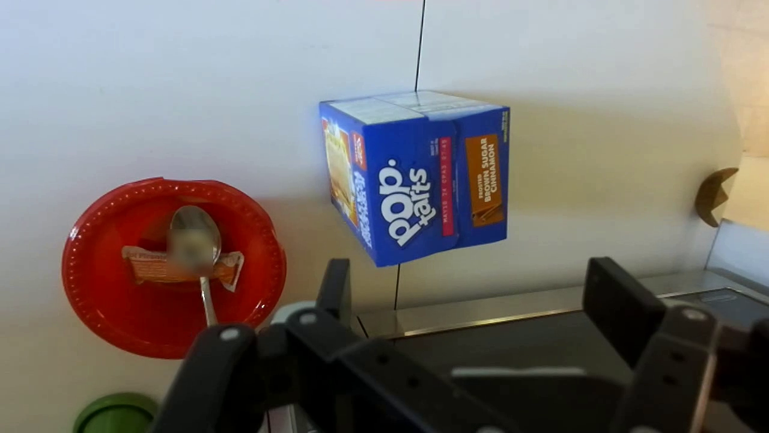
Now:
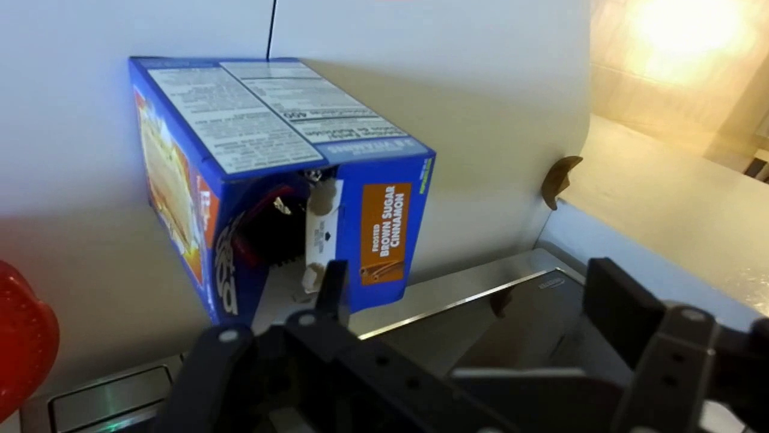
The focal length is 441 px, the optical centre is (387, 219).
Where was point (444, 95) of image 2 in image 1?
[554, 113]
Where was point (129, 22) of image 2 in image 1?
[320, 80]
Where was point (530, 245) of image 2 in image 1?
[696, 270]
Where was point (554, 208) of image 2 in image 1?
[715, 225]
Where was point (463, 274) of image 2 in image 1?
hidden
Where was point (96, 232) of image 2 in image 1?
[298, 221]
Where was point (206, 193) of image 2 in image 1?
[356, 138]
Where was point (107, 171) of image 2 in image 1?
[305, 178]
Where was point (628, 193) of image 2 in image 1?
out of view
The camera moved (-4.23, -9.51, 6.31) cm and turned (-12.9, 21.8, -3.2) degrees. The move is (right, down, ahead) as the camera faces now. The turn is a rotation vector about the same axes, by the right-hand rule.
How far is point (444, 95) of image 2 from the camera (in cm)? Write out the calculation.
In image 1: (554, 113)
Lens distortion: small
Without the rotation = (554, 113) rotated by (12.9, -21.8, 3.2) degrees = (393, 16)
Parallax in y = 16 - 95 = -79 px
Pixels from centre = 16 - 219 = -203 px
Depth = (focal length * move down - pixels from centre * move ahead) / parallax = (441 * (-9.51) - (-203) * 6.31) / (-79) = (-4193.91 - (-1280.93)) / (-79) = -2912.98 / (-79) = 36.9 cm
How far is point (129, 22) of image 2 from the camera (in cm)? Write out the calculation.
In image 1: (320, 80)
Lens distortion: small
Without the rotation = (320, 80) rotated by (12.9, -21.8, 3.2) degrees = (120, -84)
Parallax in y = -84 - 22 = -106 px
Pixels from centre = -84 - 219 = -303 px
Depth = (focal length * move down - pixels from centre * move ahead) / parallax = (441 * (-9.51) - (-303) * 6.31) / (-106) = (-4193.91 - (-1911.93)) / (-106) = -2281.98 / (-106) = 21.5 cm
